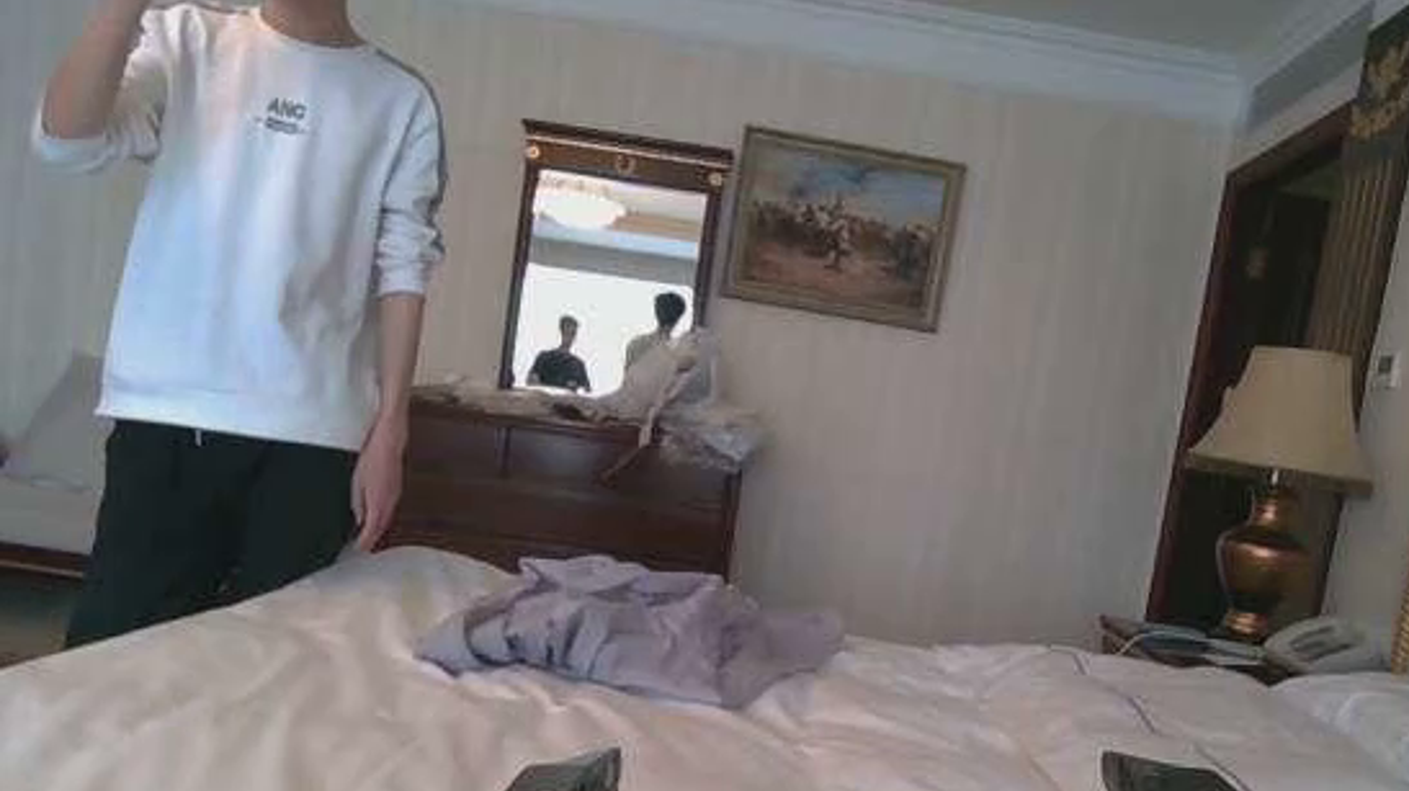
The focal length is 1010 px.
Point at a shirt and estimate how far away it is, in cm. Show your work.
Position in the image: (294, 150)
Edge pixels: (203, 430), (263, 22)
Apparent span = √((263 - 203)² + (430 - 22)²) = 412 px
Physical span ≈ 60.0 cm
Distance = focal length × physical span / apparent span = 1010 × 60.0 / 412 = 147.1 cm
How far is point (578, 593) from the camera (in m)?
1.313
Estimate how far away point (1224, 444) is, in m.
2.426
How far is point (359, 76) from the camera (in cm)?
150.3
